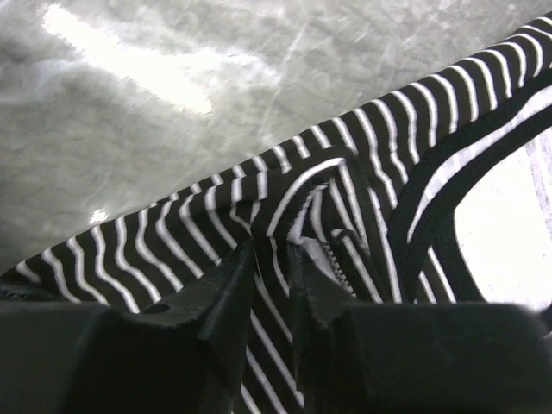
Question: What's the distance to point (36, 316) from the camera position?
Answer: 3.3 centimeters

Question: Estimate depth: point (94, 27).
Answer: 13.1 centimeters

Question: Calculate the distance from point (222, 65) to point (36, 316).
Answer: 13.0 centimeters

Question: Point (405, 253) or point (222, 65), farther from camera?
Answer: Point (405, 253)

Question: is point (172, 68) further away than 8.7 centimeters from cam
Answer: Yes

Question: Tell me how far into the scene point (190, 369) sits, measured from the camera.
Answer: 5.7 centimeters

